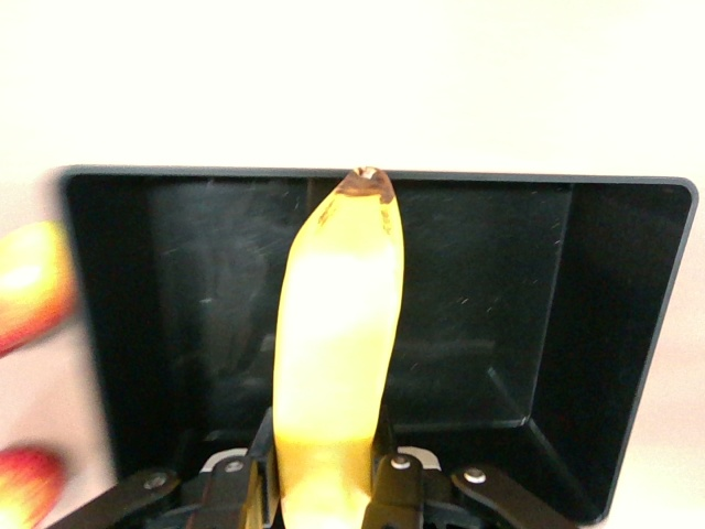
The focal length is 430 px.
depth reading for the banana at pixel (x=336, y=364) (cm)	12.3
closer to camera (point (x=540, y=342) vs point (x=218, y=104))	point (x=218, y=104)
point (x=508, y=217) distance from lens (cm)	32.0
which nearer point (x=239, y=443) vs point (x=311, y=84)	point (x=311, y=84)
